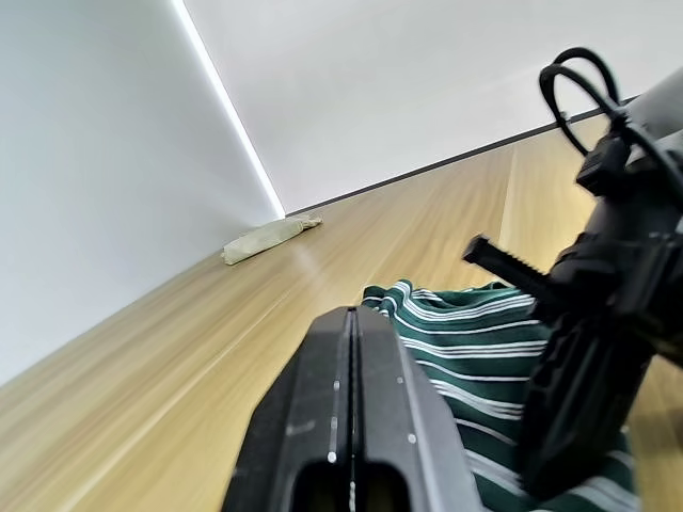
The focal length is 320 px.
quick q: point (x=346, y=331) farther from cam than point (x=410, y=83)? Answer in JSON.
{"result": false}
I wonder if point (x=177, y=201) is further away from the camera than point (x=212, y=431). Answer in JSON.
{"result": true}
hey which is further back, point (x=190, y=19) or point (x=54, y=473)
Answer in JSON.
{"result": "point (x=190, y=19)"}
